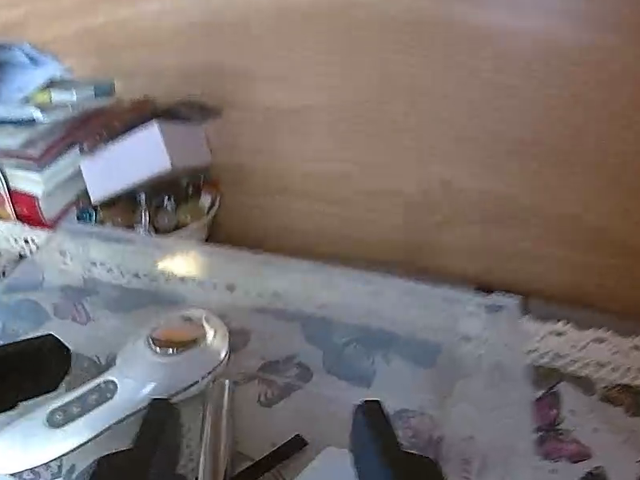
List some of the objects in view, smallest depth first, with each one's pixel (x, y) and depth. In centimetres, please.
1. small white box: [153, 151]; 31.0 cm
2. book: [51, 196]; 32.4 cm

